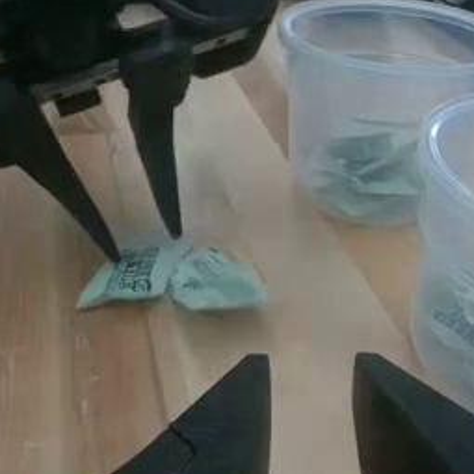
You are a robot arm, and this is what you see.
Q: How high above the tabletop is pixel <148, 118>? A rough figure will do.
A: About 6 cm.
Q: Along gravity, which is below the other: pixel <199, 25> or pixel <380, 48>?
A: Pixel <380, 48>.
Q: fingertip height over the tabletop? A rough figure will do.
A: About 9 cm.
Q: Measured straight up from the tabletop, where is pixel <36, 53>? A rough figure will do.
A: About 8 cm.
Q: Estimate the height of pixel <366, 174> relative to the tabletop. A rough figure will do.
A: About 3 cm.
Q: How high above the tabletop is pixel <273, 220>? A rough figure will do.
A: About 0 cm.
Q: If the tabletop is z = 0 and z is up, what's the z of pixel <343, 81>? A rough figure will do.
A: About 8 cm.
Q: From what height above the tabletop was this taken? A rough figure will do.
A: About 17 cm.
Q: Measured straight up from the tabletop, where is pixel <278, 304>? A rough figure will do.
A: About 0 cm.
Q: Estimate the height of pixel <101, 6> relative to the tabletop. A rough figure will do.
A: About 10 cm.
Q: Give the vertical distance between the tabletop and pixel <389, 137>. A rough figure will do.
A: About 5 cm.
